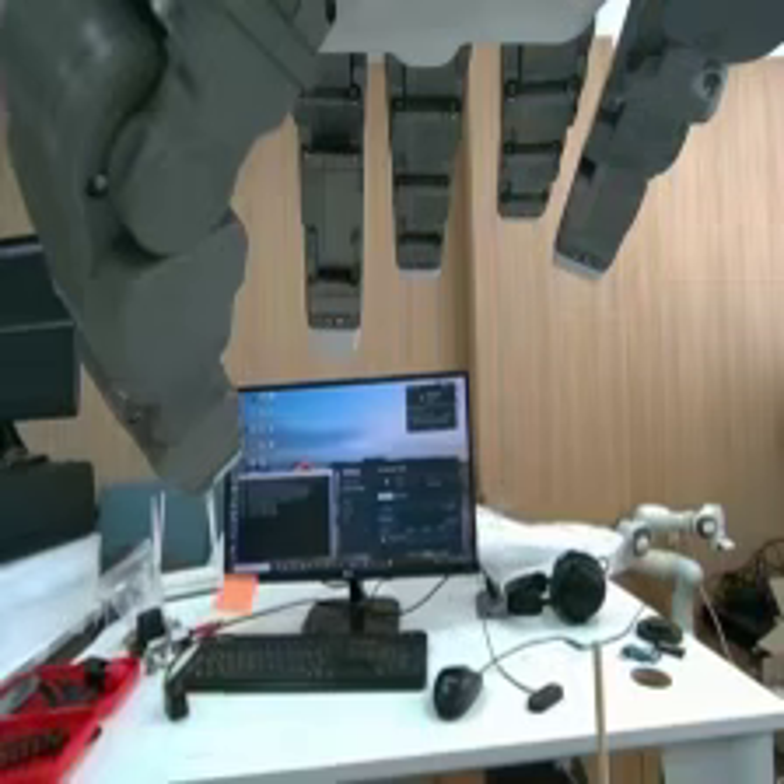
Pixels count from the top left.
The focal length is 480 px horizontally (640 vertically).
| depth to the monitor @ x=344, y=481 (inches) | 40.9 |
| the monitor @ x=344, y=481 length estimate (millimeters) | 528 |
